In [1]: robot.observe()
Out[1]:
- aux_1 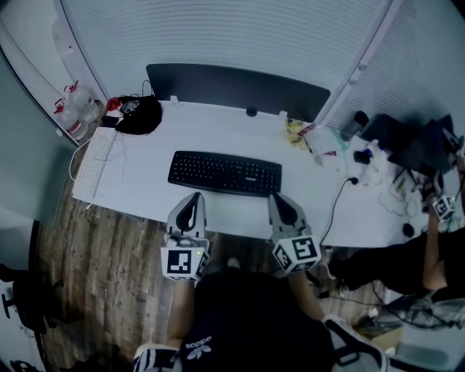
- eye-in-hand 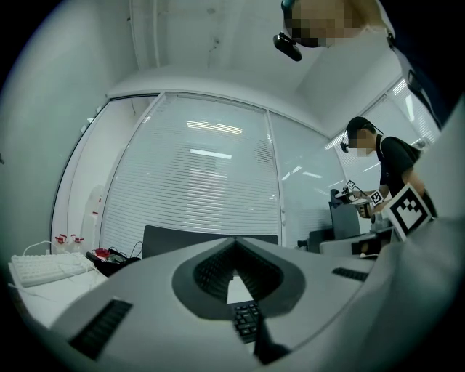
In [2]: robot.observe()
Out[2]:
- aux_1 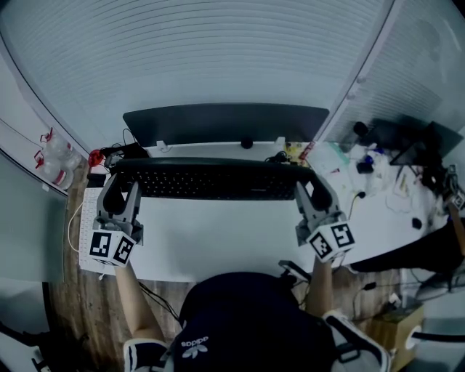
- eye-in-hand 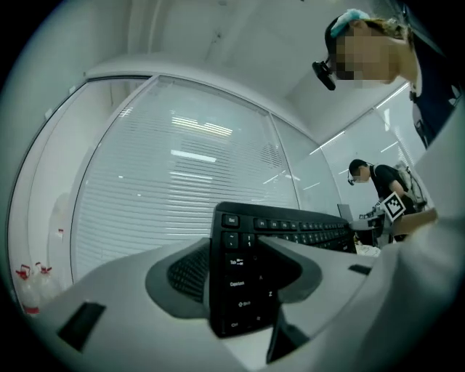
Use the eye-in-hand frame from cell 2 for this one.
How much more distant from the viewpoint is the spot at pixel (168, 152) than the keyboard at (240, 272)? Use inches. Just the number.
15.2
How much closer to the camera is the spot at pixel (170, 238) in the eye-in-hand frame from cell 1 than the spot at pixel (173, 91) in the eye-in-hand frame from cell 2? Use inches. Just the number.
5.9
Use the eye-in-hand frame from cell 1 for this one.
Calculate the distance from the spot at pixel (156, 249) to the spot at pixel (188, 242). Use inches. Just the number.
7.2
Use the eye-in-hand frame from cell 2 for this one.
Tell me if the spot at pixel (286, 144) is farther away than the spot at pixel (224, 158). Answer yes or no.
yes
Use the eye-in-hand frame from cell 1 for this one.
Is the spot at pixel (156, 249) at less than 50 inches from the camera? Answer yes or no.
yes
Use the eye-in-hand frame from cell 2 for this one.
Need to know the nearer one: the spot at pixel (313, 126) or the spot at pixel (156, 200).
spot at pixel (156, 200)
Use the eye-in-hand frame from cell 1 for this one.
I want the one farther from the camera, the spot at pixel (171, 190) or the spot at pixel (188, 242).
spot at pixel (171, 190)
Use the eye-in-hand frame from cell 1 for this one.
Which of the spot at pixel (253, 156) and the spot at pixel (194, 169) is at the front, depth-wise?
spot at pixel (194, 169)
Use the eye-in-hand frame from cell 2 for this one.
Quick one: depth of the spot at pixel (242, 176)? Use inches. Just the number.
24.2
